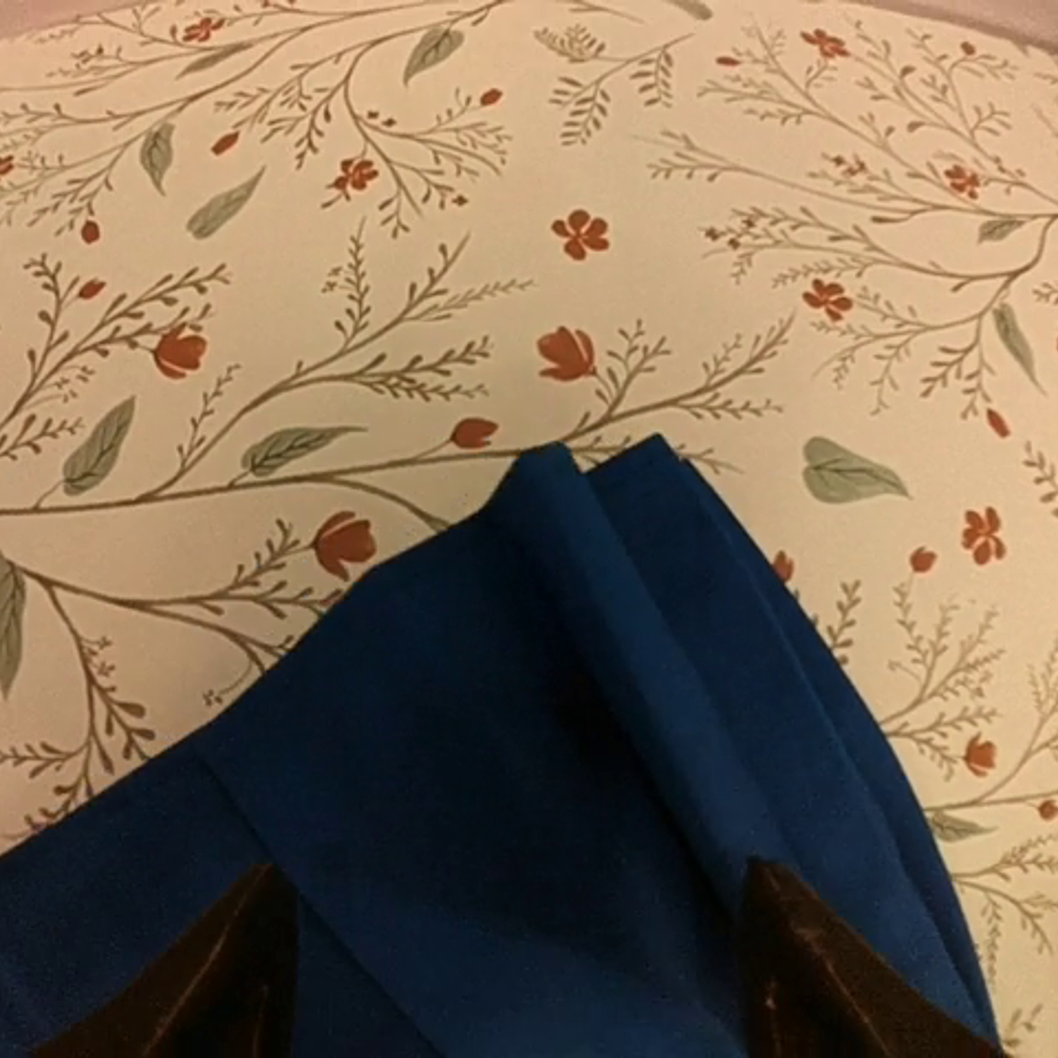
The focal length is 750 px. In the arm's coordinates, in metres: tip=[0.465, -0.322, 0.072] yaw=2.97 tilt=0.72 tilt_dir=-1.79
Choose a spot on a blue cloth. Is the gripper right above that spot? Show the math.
Blue cloth: pixel (512, 776)
Where the gripper would land: (505, 842)
Gap right in the picture ≈ 0.002 m
Gap up in the picture ≈ 0.013 m
Picture right, in the arm's axes = (cos(yaw), sin(yaw)) = (cos(2.97), sin(2.97)) = (-0.985, 0.171)
Picture up, in the arm's axes = (-sin(yaw), cos(yaw)) = (-0.171, -0.985)
Move = gap right × picture right + gap up × picture up = 0.002 × (-0.985, 0.171) + 0.013 × (-0.171, -0.985) = (-0.004, -0.012) m
New position = tip + move = (0.465, -0.322) + (-0.004, -0.012) = (0.461, -0.334) m
Distance to move = √((-0.004)² + (-0.012)²) = 0.013 m
Lined up (within 0.02 m)? 0.013 < 0.02, so yes
